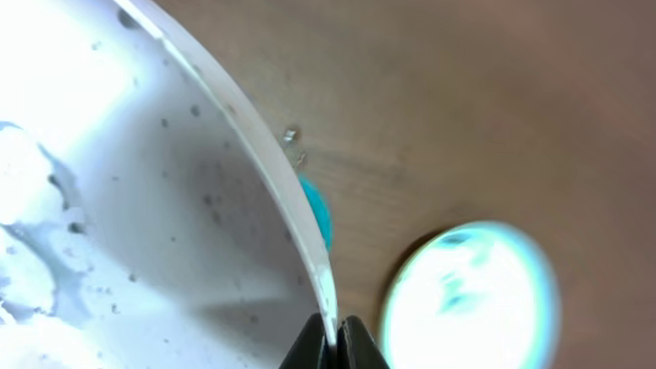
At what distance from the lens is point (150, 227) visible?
4.93 inches

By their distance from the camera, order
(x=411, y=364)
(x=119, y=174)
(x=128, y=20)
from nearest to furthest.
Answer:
(x=128, y=20), (x=119, y=174), (x=411, y=364)

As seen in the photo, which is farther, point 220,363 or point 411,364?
point 411,364

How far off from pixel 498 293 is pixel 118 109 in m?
0.37

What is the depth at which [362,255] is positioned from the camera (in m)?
0.34

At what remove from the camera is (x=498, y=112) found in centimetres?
40.5

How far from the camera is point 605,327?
1.475 feet

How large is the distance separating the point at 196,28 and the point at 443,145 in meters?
0.24

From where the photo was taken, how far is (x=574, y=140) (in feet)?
1.45

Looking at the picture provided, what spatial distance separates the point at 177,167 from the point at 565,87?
1.515ft

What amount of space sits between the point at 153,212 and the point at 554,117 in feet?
1.45

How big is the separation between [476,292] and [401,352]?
3.70 inches

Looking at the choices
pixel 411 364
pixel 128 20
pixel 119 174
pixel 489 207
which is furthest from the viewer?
pixel 489 207

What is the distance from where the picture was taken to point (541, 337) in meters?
0.38

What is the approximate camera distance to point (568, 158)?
0.44 meters

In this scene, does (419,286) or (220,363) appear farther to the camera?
(419,286)

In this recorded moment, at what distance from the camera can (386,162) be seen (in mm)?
357

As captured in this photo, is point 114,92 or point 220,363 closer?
point 114,92

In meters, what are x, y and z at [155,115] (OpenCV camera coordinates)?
(-0.047, -0.019, 0.110)

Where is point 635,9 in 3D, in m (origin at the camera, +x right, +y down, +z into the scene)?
(0.361, -0.205, 0.459)

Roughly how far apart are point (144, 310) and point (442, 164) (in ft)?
0.99

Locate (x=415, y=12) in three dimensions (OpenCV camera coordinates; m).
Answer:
(0.082, -0.161, 0.373)

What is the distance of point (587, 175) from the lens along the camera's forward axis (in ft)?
1.47
